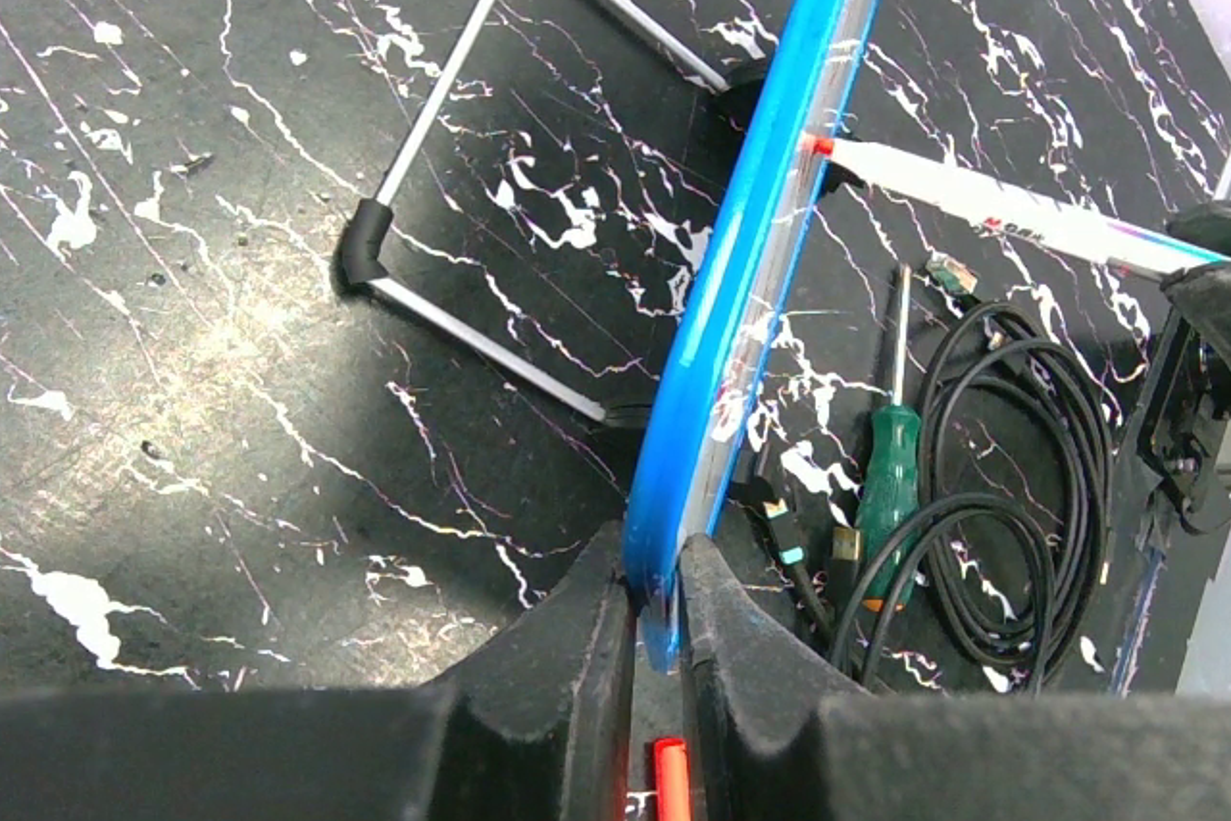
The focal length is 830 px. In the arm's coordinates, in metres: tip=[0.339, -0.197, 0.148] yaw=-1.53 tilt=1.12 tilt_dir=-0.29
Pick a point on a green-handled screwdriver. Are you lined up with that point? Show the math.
Green-handled screwdriver: at (889, 500)
Spot straight below the gripper: (422, 550)
Offset right in the image ≈ 0.190 m
Offset up in the image ≈ 0.022 m
Image right, in the arm's axes = (cos(yaw), sin(yaw)) = (cos(-1.53), sin(-1.53)) = (0.041, -0.999)
Image up, in the arm's axes = (-sin(yaw), cos(yaw)) = (0.999, 0.041)
Move = offset right * image right + offset up * image up = 0.190 * (0.041, -0.999) + 0.022 * (0.999, 0.041) = (0.030, -0.189) m
Goal = tip + move = (0.339, -0.197) + (0.030, -0.189) = (0.369, -0.386) m
Length of the move = sqrt(0.030^2 + (-0.189)^2) = 0.191 m
Lined up (within 0.02 m)? 0.191 >= 0.02, so no
